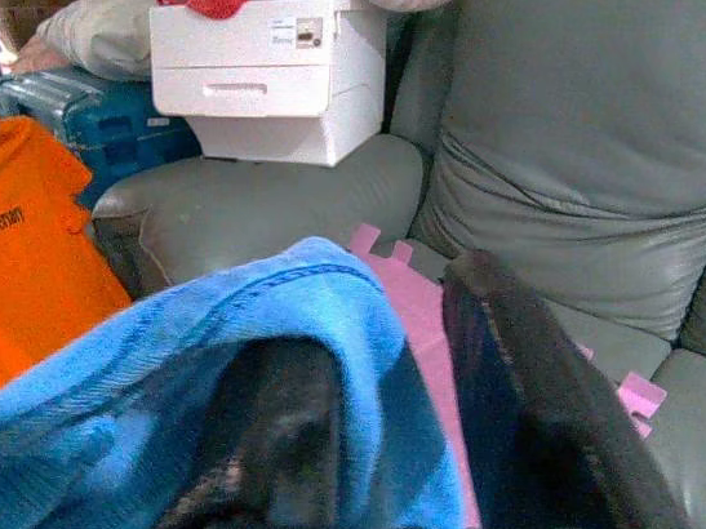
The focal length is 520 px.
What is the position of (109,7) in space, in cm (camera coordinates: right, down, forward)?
(-49.3, -52.1, 105.0)

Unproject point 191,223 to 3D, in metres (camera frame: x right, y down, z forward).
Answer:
(-0.241, -0.060, 0.780)

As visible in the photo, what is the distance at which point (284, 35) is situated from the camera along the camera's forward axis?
2.698 ft

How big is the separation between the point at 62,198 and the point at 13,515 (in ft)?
2.90

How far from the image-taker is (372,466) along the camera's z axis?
80mm

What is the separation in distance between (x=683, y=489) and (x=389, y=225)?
58.9cm

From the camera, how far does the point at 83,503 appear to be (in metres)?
0.08

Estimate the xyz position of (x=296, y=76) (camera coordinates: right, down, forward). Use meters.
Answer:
(-0.090, -0.297, 0.825)

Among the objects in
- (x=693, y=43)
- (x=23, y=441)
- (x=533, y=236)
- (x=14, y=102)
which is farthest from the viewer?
(x=14, y=102)

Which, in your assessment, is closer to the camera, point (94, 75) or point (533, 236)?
point (533, 236)

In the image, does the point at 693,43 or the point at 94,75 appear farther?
the point at 94,75

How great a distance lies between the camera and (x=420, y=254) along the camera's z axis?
2.990 feet

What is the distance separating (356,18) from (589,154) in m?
0.43

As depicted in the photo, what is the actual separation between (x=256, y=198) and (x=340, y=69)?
0.25 metres

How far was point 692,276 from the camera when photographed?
0.79 meters

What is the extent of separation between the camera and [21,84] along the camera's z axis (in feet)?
3.62

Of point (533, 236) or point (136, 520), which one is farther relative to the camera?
point (533, 236)

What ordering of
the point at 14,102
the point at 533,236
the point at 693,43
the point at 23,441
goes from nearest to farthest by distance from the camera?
the point at 23,441, the point at 693,43, the point at 533,236, the point at 14,102

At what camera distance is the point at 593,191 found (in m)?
0.81

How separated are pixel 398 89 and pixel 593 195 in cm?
47.5

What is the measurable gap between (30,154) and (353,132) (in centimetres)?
53.0

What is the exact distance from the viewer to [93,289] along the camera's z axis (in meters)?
0.85

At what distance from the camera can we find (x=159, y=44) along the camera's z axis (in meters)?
0.89
